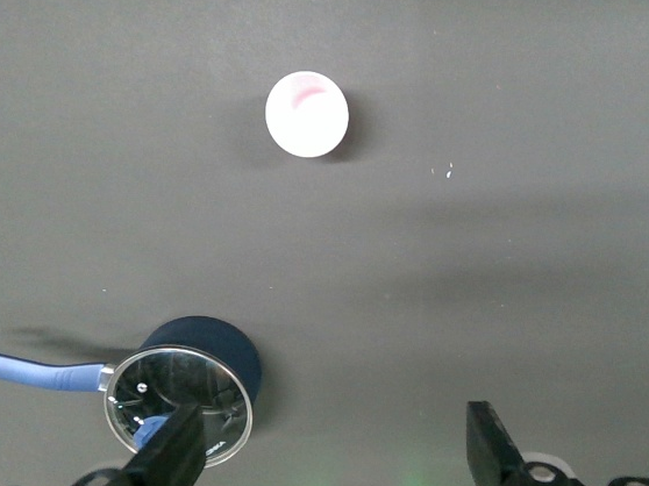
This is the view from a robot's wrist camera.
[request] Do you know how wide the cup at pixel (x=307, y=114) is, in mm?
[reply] I'd say 80mm.
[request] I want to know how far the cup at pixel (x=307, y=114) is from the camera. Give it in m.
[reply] Approximately 0.464m.
